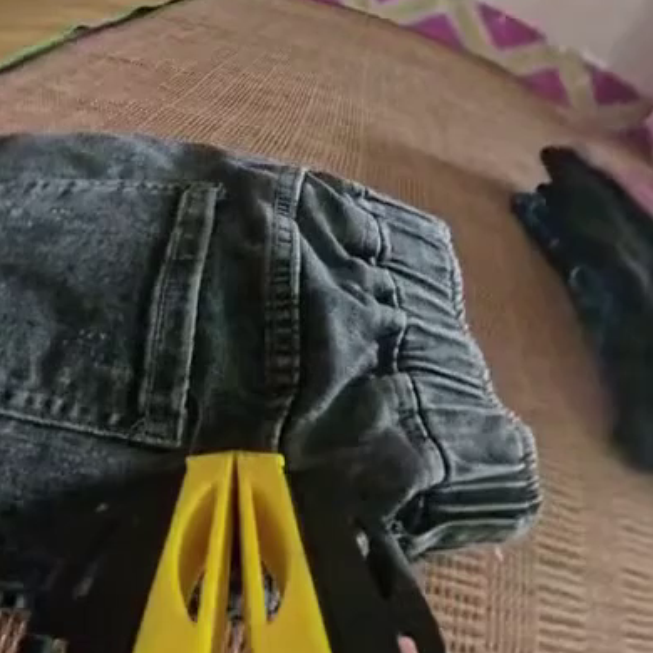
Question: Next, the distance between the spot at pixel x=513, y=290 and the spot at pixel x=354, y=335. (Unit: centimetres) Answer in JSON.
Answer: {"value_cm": 21.1}

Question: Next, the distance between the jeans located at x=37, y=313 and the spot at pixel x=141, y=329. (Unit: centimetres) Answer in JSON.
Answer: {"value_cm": 4.6}

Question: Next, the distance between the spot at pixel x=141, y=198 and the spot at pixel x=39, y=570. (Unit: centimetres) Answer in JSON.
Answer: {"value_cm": 19.0}

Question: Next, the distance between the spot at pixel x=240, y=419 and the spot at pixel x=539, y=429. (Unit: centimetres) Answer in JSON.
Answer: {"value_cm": 18.2}

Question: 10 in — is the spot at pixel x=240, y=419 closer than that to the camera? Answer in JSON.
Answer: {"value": true}

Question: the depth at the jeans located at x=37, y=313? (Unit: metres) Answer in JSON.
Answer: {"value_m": 0.173}

